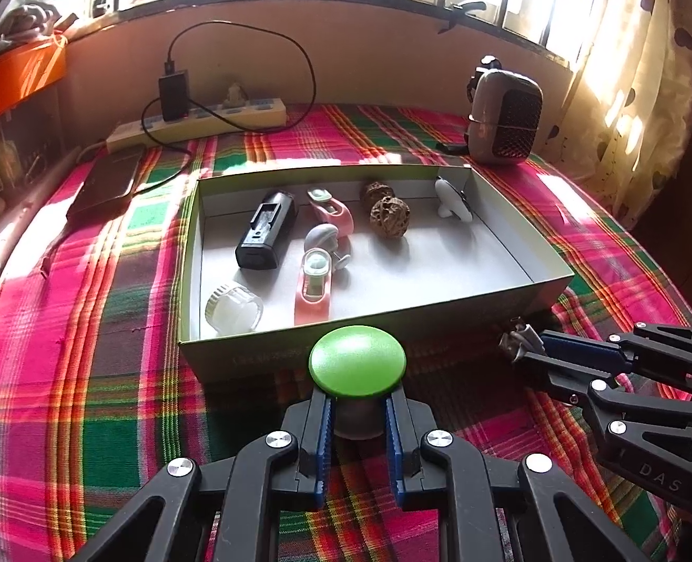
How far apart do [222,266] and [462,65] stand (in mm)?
588

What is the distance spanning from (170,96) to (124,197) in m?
0.196

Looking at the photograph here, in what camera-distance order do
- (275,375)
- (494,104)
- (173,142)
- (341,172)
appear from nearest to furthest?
1. (275,375)
2. (341,172)
3. (494,104)
4. (173,142)

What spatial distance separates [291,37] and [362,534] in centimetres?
59.3

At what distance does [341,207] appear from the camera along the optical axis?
0.227 meters

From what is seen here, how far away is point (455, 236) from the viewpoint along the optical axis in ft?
0.832

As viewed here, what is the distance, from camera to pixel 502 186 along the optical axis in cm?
34.7

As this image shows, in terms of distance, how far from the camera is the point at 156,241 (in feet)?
0.721

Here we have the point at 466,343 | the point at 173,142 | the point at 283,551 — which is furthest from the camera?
the point at 173,142

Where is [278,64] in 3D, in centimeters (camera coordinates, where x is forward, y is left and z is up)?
(43.9, 11.2, 35.6)

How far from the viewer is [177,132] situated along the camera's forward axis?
1.159 ft

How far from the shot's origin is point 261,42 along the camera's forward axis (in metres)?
0.403

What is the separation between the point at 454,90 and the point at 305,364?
608mm

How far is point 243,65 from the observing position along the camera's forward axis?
0.422 m

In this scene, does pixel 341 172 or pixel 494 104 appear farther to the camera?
pixel 494 104

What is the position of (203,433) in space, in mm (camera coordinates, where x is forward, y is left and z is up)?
(130, 68, -71)

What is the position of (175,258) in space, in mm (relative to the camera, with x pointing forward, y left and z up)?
(208, 121, 17)

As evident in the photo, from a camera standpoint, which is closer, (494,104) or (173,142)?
(494,104)

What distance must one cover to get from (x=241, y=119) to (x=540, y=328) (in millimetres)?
409

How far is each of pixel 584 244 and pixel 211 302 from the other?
360mm

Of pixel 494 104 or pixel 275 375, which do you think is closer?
pixel 275 375

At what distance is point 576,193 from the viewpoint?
1.279ft

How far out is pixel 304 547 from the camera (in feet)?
0.327
